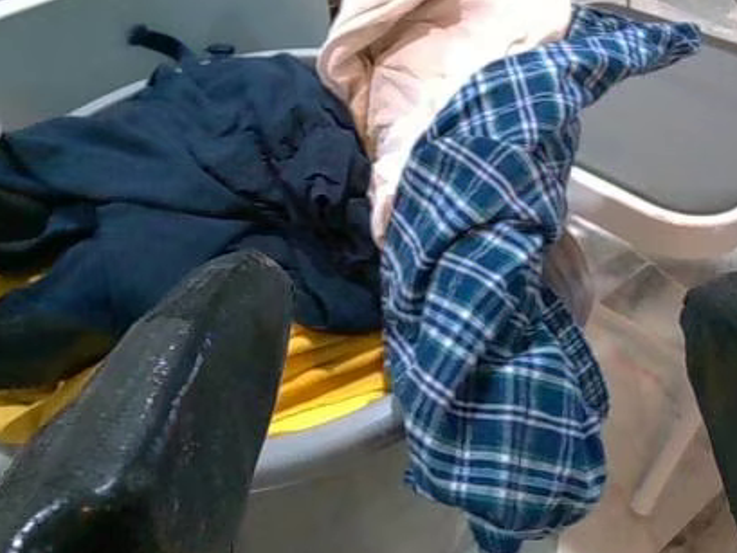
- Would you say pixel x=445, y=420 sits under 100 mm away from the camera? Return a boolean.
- False
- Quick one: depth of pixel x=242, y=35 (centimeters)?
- 58.3 cm
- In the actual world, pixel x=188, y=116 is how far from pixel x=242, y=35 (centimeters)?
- 19.6 cm
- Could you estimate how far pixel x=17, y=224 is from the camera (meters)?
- 0.346 m
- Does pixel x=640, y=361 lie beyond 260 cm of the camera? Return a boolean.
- False
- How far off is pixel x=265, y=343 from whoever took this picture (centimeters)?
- 9.6 cm
